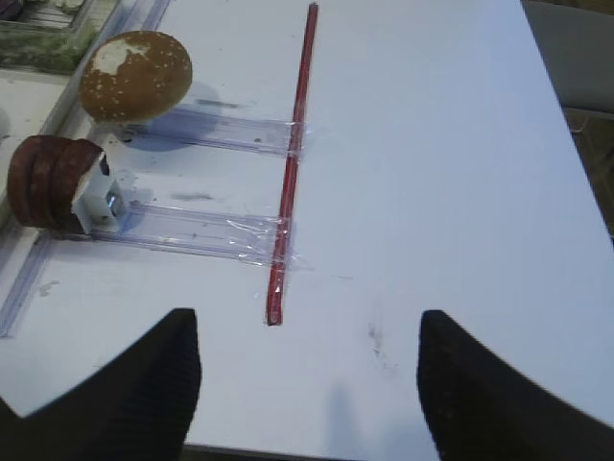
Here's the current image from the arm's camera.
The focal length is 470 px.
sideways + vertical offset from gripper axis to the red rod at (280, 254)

2.0 centimeters left; 8.1 centimeters down.

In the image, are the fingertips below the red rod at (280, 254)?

Yes.

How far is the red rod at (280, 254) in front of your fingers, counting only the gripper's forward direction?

Around 21.5 centimeters.

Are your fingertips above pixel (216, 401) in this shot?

Yes.

